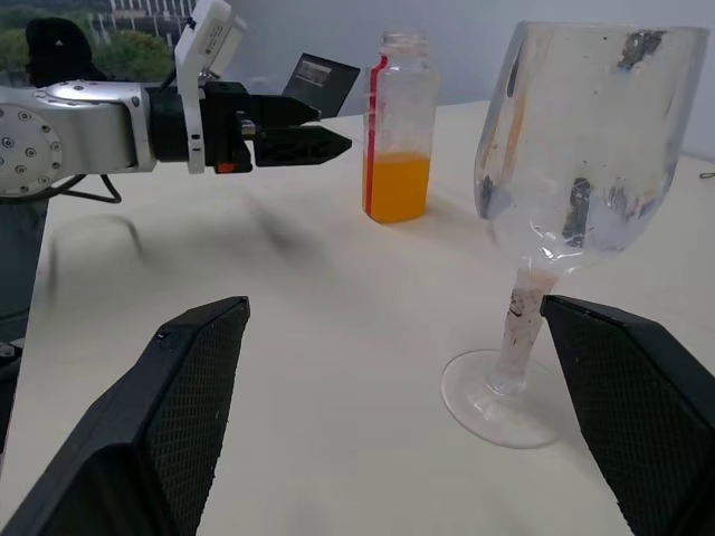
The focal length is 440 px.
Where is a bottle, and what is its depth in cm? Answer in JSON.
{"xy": [403, 84], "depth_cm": 35.5}
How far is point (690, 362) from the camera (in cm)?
6.8
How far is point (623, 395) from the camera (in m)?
0.074
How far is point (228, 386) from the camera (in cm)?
8.8
